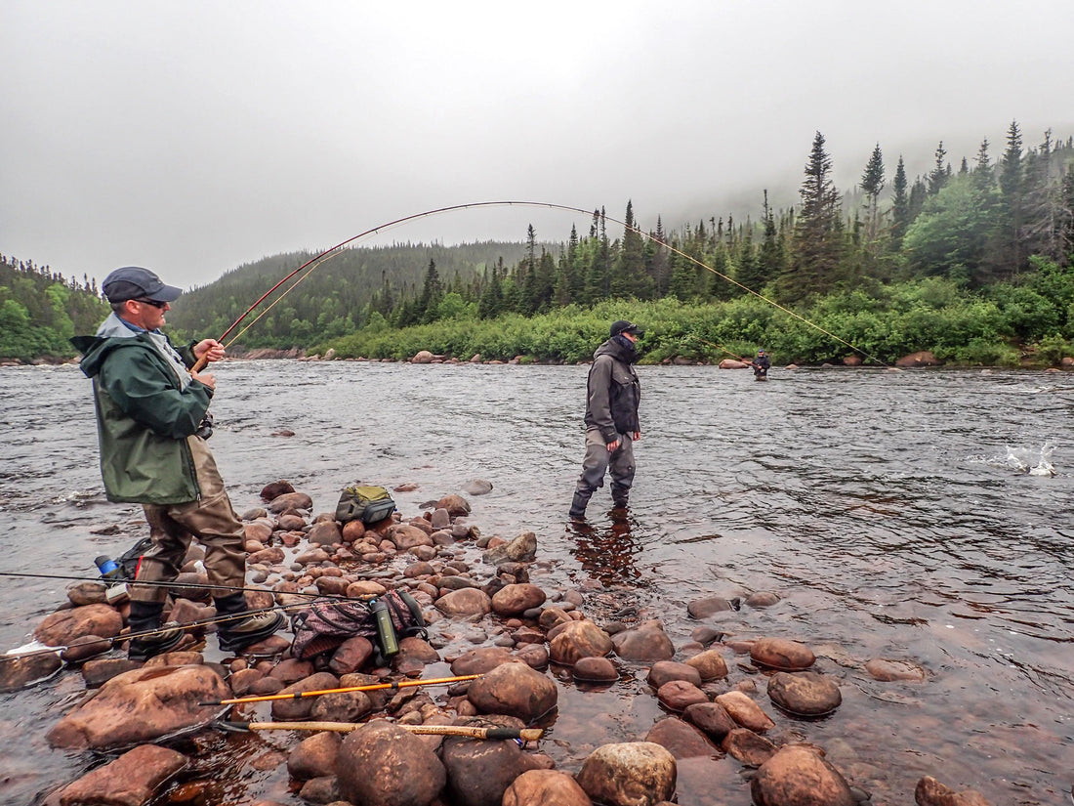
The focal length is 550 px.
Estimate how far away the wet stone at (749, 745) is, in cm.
306.1
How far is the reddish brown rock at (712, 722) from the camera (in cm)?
324.4
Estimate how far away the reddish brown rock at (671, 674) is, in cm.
372.7
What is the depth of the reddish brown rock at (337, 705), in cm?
337.9
